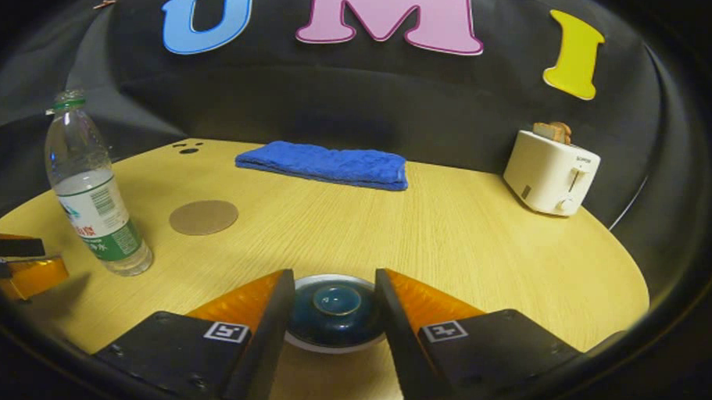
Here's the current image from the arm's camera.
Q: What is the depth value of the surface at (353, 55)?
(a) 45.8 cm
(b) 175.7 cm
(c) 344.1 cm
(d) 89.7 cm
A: a
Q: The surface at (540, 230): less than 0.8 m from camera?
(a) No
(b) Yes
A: b
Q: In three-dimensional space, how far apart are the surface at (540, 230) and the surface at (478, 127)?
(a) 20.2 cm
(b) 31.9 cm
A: b
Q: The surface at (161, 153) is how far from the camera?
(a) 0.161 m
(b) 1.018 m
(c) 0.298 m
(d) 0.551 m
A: d
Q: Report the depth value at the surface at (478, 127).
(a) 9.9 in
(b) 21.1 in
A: b
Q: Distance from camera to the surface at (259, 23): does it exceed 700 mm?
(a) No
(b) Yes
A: a
